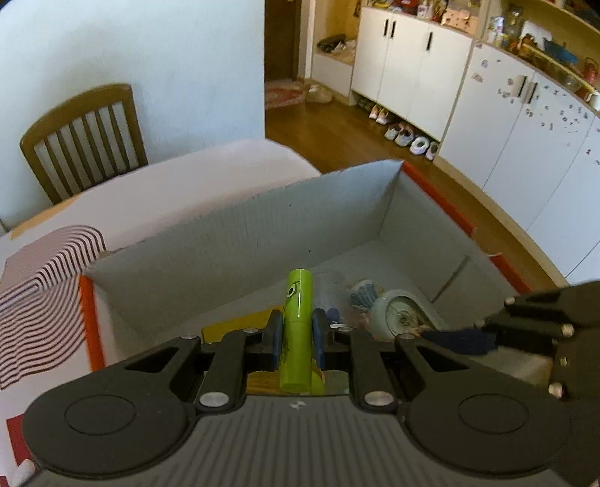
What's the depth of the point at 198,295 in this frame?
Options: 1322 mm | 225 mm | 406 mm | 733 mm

225 mm

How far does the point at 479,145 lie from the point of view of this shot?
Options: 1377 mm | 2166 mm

1377 mm

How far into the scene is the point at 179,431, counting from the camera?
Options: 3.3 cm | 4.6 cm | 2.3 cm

4.6 cm

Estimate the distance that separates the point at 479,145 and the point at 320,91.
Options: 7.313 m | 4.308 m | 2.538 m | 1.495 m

1.495 m

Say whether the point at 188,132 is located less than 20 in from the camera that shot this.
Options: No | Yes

No

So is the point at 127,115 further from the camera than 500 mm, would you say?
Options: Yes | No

Yes

